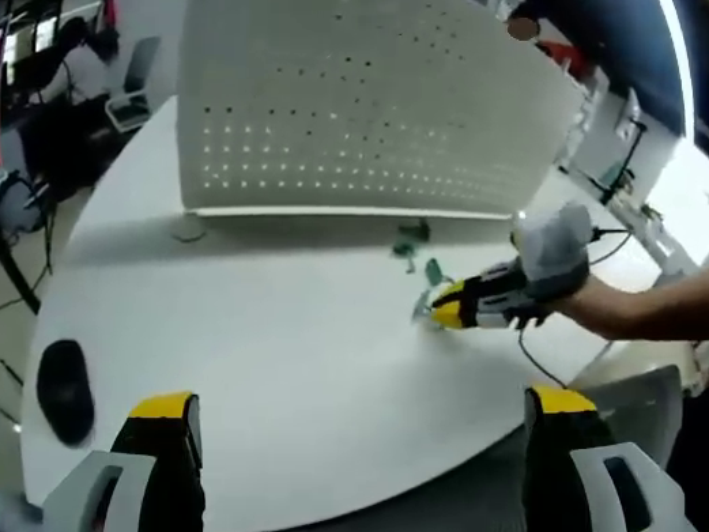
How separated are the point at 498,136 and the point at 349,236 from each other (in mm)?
319

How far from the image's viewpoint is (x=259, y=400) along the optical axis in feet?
0.726

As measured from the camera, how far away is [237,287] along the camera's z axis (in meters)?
0.300

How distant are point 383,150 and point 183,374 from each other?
37.0 centimetres

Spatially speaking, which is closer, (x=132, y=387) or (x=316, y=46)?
(x=132, y=387)

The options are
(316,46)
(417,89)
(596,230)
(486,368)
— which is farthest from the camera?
(417,89)

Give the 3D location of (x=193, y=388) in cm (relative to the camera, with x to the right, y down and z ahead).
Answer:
(-14.1, 10.8, 20.9)

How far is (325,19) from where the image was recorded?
9.07 inches

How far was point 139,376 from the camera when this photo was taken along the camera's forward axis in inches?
7.70

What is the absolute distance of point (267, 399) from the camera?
0.735 ft

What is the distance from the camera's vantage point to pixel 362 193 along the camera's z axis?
435mm

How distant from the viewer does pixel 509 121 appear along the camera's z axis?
1.338 ft

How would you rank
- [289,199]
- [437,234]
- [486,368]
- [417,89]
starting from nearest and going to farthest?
[486,368] → [417,89] → [289,199] → [437,234]

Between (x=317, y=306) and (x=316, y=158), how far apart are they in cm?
19.5

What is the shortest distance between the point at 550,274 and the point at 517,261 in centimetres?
7.9

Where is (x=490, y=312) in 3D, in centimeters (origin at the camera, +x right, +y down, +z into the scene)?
(13.2, 4.5, 25.7)

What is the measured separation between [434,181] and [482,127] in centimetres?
12.7

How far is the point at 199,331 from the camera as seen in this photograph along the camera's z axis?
0.250m

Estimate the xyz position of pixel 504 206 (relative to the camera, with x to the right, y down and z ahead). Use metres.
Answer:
(0.335, -0.133, 0.577)

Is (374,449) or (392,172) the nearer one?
(374,449)

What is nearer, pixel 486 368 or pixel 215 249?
pixel 486 368

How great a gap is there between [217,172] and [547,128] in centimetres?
60.0

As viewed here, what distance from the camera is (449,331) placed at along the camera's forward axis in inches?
12.98
